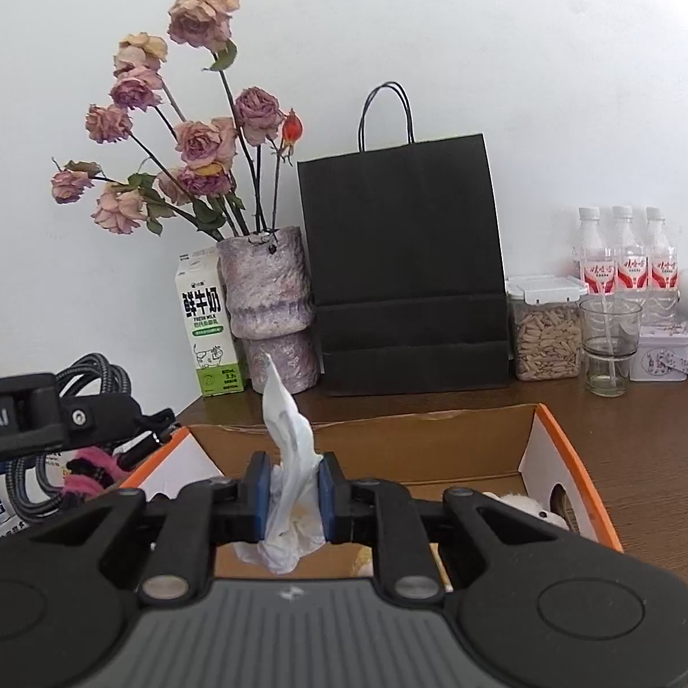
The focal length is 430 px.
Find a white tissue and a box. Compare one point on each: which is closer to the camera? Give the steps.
White tissue: pixel (293, 517), depth ≈ 11.9 cm
Box: pixel (220, 370), depth ≈ 68.1 cm
Compare the depths: 11.9 < 68.1
Closer to the camera: white tissue
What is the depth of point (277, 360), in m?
0.627
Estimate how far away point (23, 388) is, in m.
0.089
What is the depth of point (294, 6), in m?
0.521
